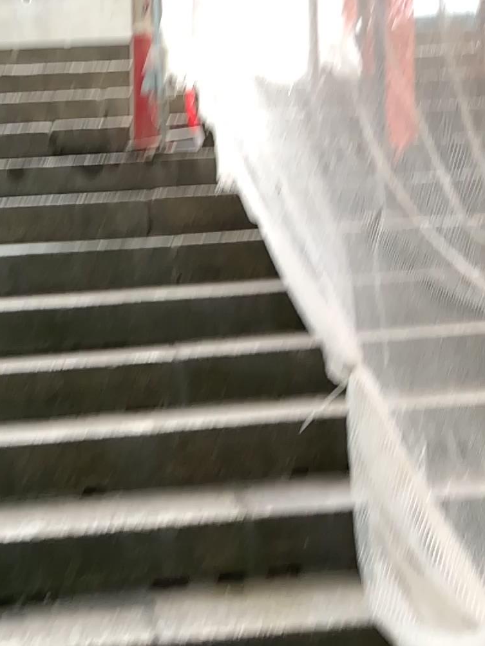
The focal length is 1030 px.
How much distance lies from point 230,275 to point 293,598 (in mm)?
1552

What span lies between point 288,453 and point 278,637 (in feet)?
2.06

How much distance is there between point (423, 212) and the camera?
245 centimetres

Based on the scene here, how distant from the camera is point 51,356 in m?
3.27

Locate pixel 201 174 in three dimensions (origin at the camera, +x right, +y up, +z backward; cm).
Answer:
(-18, 62, -438)

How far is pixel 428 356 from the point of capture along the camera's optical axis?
245cm

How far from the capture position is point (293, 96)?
132 inches

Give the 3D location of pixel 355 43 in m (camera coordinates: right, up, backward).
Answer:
(0.32, 0.79, -3.01)

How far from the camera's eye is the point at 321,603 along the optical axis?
2396mm

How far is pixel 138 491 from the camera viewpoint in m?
2.73

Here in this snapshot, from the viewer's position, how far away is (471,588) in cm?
224

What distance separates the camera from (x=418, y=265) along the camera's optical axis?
8.18 feet

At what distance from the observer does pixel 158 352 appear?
3275 millimetres

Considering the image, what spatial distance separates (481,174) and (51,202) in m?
2.39

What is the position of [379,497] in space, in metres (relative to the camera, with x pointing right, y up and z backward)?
(0.35, -0.44, -2.60)
